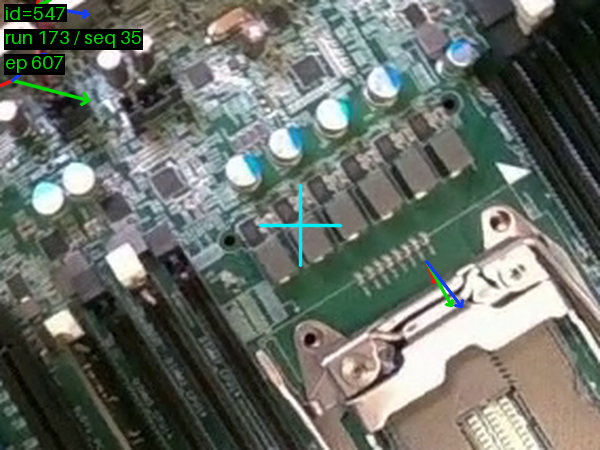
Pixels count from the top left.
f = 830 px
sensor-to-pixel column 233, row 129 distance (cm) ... 21.9
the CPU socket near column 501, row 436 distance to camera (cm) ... 21.1
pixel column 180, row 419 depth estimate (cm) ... 20.2
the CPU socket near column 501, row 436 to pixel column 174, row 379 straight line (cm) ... 8.4
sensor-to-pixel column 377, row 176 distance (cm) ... 21.2
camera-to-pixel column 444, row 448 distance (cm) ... 20.8
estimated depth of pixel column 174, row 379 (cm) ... 20.6
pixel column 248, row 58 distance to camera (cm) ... 22.2
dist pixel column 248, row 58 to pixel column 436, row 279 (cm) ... 7.5
